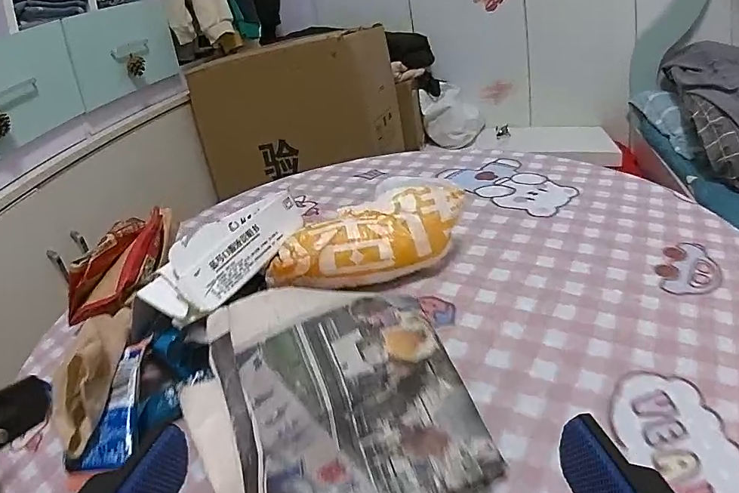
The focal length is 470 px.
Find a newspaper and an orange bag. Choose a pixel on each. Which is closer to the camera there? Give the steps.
Newspaper: pixel (357, 422), depth ≈ 17.5 cm
Orange bag: pixel (372, 248), depth ≈ 28.0 cm
Comparison: 17.5 < 28.0
Closer: newspaper
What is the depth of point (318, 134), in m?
1.03
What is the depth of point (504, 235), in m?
0.33
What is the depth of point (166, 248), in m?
0.33
